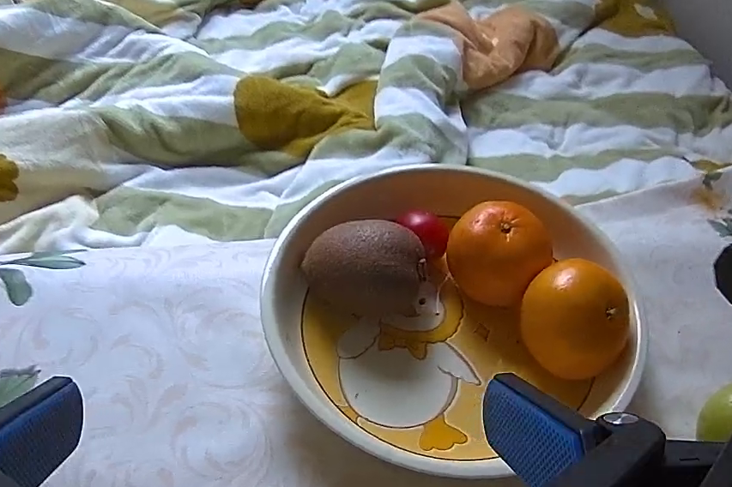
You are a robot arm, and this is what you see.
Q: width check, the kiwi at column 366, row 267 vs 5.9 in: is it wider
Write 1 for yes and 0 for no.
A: 0
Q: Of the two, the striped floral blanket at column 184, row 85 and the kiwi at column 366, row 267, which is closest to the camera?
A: the kiwi
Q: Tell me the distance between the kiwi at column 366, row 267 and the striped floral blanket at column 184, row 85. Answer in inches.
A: 20.9 in
